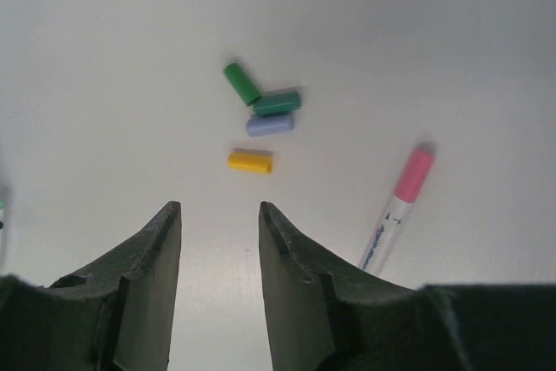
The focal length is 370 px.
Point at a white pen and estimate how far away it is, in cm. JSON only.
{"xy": [388, 229], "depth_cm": 22.6}
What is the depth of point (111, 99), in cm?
30.4
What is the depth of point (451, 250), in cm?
22.0
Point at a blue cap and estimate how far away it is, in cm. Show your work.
Position in the image: (270, 125)
Endpoints: (246, 127), (293, 122)
Size in the image = sqrt((293 - 246)^2 + (127 - 122)^2) = 47 px
True size: about 3.2 cm
Distance from the camera = focal length * true size / size in the image = 370 * 3.2 / 47 = 25.2 cm
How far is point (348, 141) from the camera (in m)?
0.235
